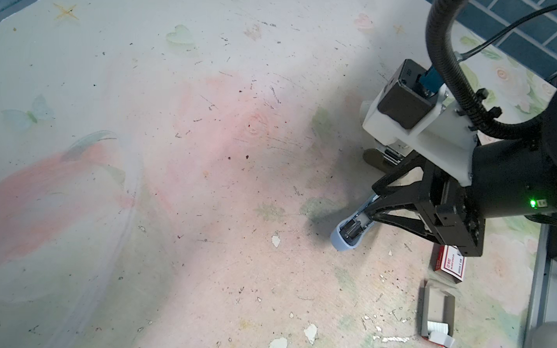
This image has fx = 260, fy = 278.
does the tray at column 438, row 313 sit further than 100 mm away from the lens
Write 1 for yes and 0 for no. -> 1
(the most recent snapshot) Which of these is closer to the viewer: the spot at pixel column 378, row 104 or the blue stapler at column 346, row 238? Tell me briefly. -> The spot at pixel column 378, row 104 is nearer.
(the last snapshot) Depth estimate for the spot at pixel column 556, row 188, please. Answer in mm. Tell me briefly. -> Depth: 162 mm.
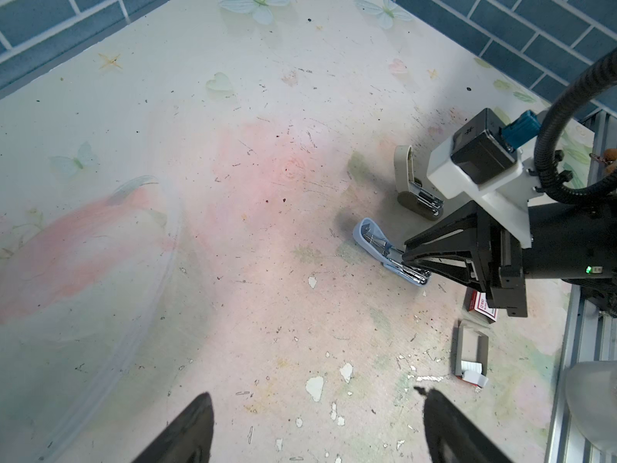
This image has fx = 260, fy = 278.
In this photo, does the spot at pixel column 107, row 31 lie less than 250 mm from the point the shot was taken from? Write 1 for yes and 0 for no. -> 0
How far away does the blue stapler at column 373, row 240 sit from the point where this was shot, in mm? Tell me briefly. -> That's 292 mm.
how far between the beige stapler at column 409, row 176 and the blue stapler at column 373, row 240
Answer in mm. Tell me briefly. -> Roughly 90 mm in a straight line.
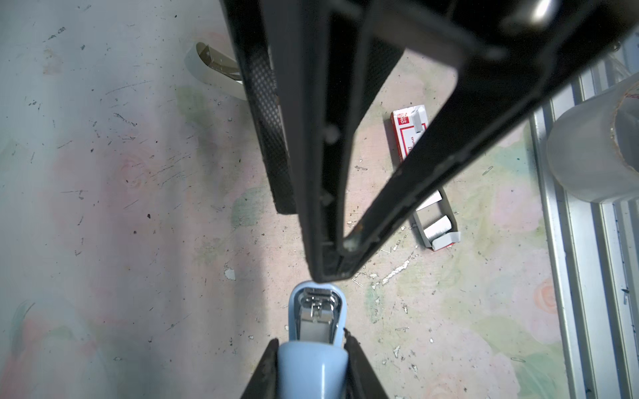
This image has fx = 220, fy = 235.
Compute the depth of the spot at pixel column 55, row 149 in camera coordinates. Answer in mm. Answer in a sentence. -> The camera is 238 mm from the spot at pixel column 55, row 149.
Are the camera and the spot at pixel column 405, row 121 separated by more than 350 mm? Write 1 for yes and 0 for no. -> 0
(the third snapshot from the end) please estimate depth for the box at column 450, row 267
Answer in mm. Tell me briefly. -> 291 mm from the camera.
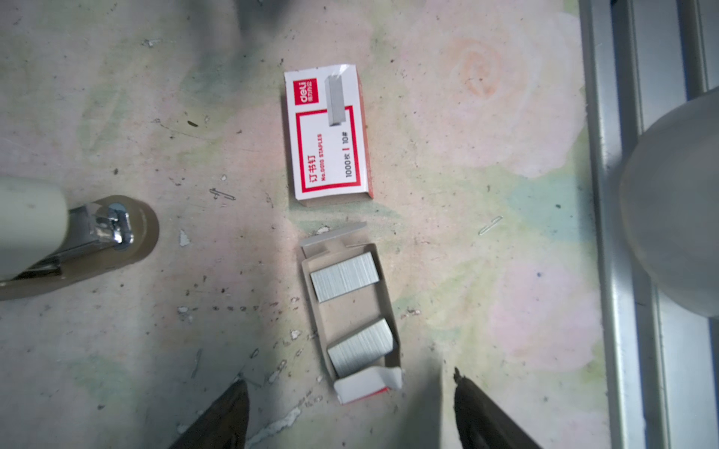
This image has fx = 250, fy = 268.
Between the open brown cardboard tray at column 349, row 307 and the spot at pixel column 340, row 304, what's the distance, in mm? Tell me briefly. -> 4 mm
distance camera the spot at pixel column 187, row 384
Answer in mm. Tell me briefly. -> It's about 110 mm away.
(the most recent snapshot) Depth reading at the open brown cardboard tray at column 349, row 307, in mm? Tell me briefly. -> Looks like 111 mm.
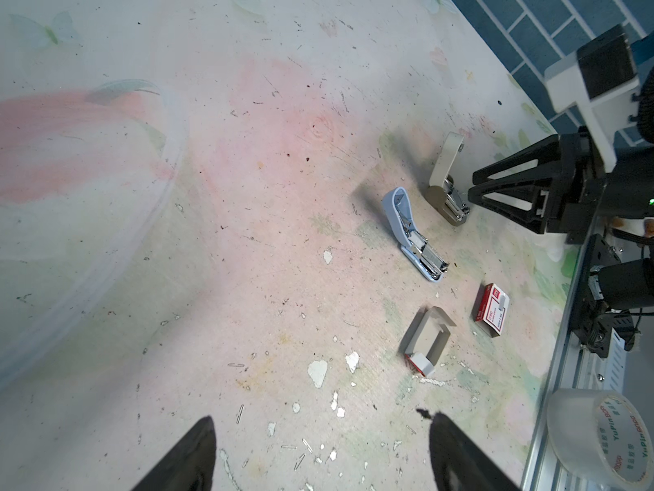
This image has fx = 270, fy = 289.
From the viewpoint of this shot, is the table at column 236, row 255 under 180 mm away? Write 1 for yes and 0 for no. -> 0
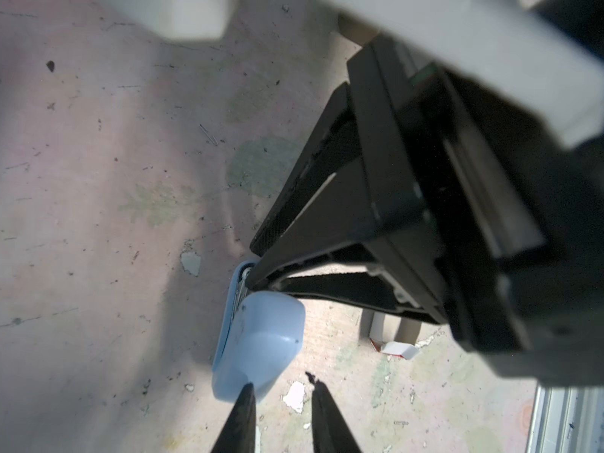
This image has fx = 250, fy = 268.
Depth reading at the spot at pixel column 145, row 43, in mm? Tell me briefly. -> 126 mm, roughly.
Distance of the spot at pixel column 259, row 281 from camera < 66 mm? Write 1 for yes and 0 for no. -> 0
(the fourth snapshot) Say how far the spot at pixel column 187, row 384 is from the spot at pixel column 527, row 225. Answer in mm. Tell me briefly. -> approx 164 mm
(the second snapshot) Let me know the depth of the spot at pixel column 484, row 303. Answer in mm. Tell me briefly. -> 297 mm or so.
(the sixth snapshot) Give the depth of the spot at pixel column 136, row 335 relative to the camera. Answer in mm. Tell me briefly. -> It's roughly 115 mm from the lens.
